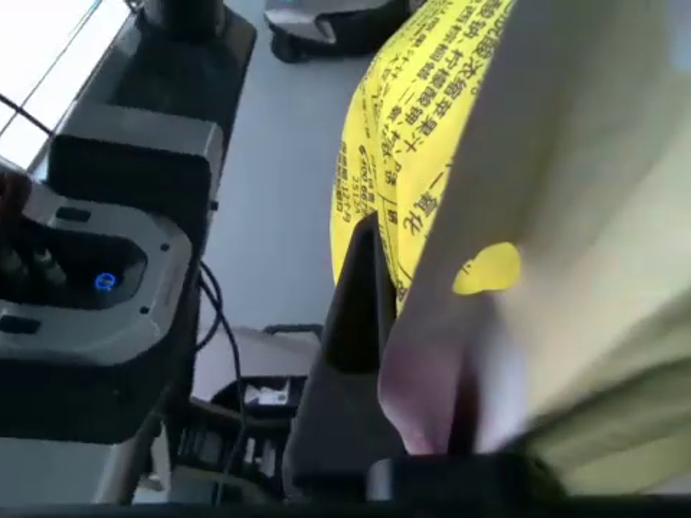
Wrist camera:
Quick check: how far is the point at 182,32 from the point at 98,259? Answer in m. roughly 0.30 meters
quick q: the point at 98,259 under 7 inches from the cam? No.
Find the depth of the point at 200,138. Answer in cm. That's 48 centimeters.
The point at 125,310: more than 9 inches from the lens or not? Yes.
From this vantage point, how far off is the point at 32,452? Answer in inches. Around 13 inches.
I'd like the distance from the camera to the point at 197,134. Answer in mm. It's roughly 479 millimeters from the lens.
